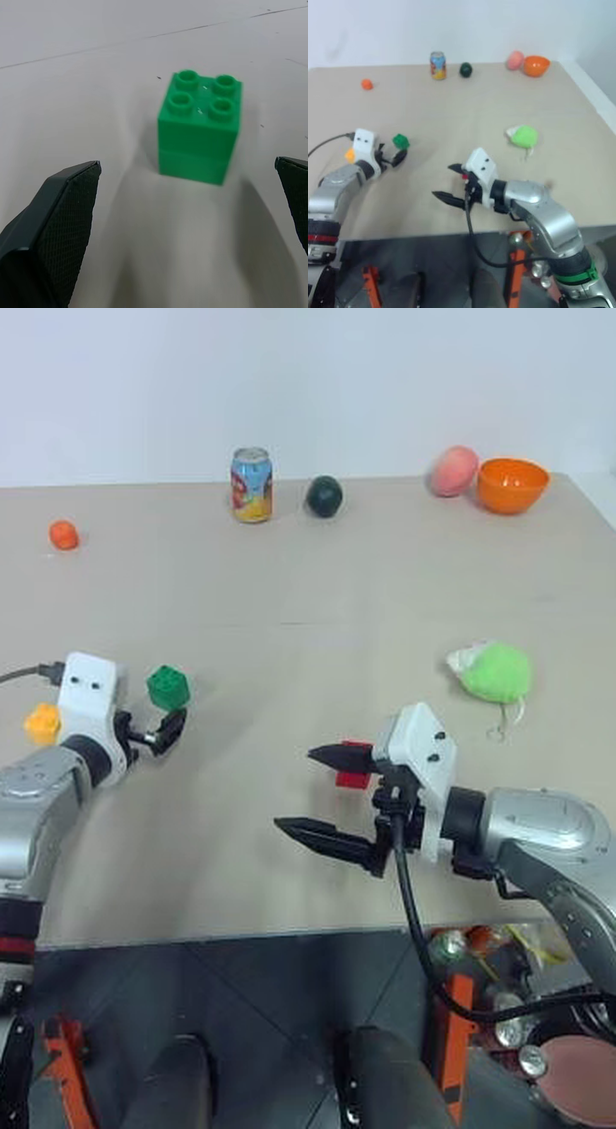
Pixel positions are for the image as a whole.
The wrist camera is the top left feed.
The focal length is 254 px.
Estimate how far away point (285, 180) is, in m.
0.093
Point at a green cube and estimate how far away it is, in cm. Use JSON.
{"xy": [201, 125], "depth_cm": 9.6}
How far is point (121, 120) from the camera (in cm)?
14.5
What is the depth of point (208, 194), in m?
0.117
